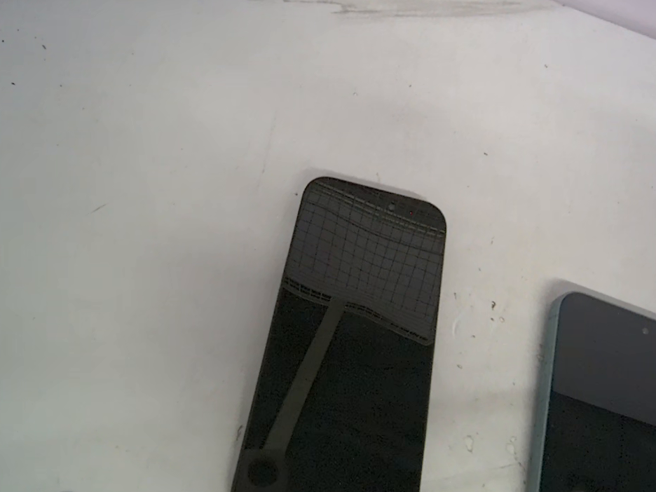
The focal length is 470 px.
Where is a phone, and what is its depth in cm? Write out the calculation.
Location: (326, 487)
Endpoints: (264, 351), (429, 387)
Size in the image = √((429 - 264)² + (387 - 351)²) = 169 px
Actual size ≈ 7.3 cm
Distance = focal length · actual size / size in the image = 470 · 7.3 / 169 = 20.3 cm
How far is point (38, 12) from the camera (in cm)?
25.8
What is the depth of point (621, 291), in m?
0.24
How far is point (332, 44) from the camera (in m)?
0.28
